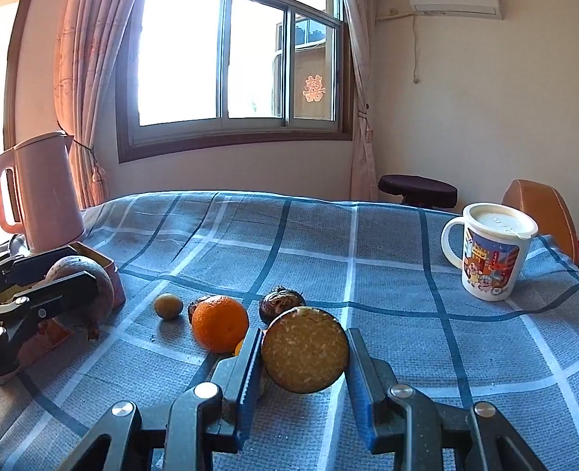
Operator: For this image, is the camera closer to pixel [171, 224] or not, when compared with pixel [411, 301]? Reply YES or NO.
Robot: NO
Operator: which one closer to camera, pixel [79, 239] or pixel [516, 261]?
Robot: Pixel [516, 261] is closer to the camera.
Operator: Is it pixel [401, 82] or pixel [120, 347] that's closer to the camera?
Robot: Pixel [120, 347] sits closer.
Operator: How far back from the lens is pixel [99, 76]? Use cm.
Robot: 80.5 cm.
